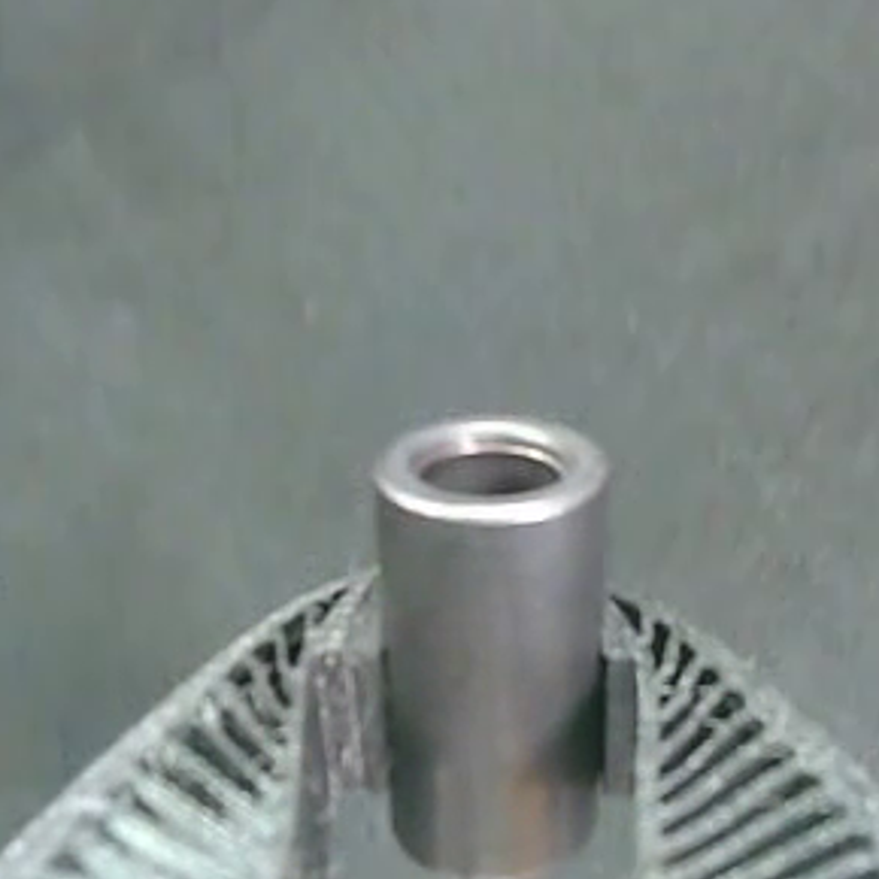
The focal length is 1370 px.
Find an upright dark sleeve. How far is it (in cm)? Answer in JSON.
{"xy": [489, 559], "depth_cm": 11.2}
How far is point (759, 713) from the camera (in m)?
0.107
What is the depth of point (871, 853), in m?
0.093
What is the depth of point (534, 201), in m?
0.227
